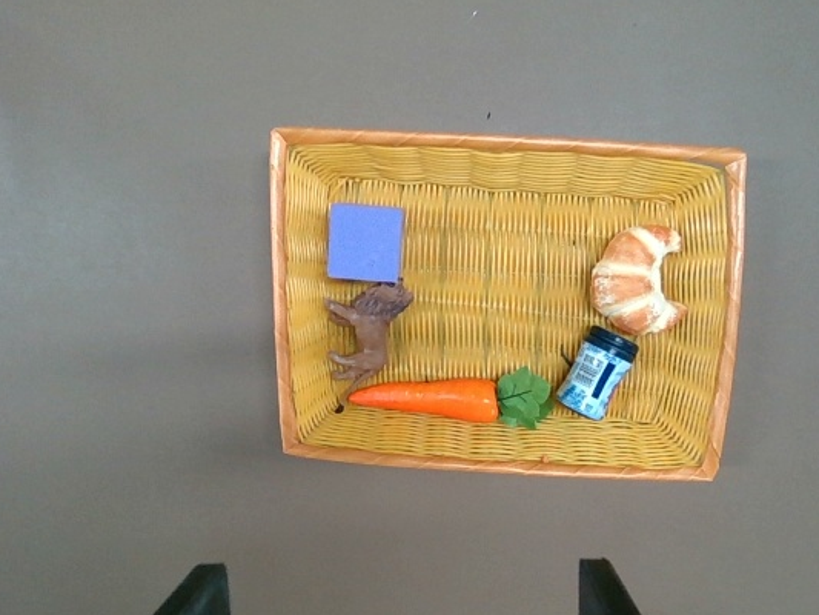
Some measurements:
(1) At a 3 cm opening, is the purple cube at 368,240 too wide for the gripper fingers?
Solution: yes
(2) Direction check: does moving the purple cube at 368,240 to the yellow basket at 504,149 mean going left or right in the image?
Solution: right
